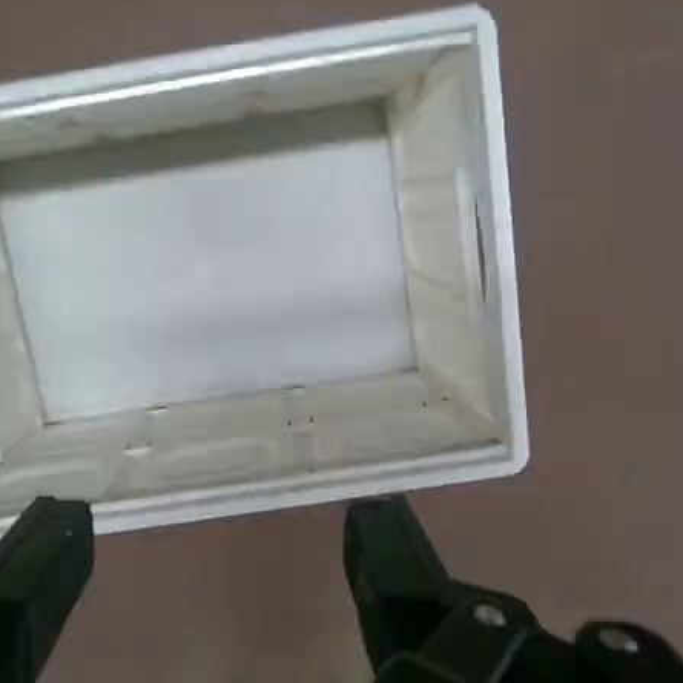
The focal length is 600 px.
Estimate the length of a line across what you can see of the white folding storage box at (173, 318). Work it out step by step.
Physical size ≈ 27.9 cm
Edges: (131, 61), (206, 516)
Size in the image = √((206 − 131)² + (516 − 61)²) = 461 px
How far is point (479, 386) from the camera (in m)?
0.408
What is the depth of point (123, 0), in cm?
52.9
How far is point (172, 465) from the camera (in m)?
0.424
